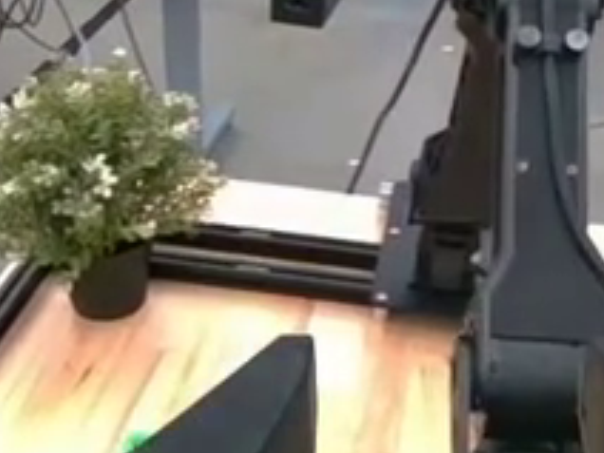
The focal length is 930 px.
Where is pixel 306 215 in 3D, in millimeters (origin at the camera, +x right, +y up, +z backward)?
(6, 12, -951)

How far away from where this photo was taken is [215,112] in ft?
9.536

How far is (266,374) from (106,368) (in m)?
0.702

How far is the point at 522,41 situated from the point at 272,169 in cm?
233.1

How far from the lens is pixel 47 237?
2.368 ft

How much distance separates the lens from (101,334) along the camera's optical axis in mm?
804

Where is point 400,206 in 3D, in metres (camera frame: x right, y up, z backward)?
(0.103, 0.021, -0.943)

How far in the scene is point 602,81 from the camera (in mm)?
3482

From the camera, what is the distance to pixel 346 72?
336.9cm

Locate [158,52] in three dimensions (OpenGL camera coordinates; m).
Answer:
(-0.492, 0.605, -3.248)

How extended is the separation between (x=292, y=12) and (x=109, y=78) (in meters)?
1.488

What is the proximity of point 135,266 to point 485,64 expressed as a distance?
37.1 cm

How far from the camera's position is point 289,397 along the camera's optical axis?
0.086m

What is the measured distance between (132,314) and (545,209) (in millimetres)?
486

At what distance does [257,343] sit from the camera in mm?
802

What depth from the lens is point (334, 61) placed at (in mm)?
3464

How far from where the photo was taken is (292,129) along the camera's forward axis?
298.9 centimetres
